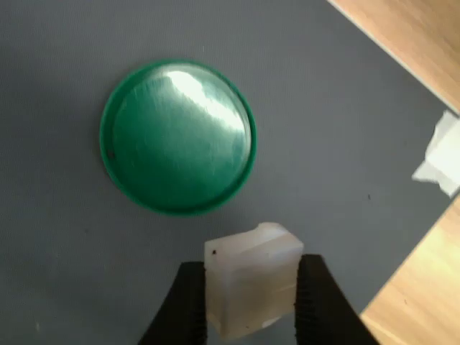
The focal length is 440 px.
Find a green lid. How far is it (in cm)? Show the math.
Pixel: (177, 133)
Opposite edges: (100, 138), (255, 138)
Apparent span = 255 - 100 = 155 px
Real span ~ 8.7 cm
Depth = focal length * real span / apparent span = 440 * 8.7 / 155 = 24.7 cm
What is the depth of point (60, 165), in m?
0.249
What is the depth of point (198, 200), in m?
0.258
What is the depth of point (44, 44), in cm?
23.5
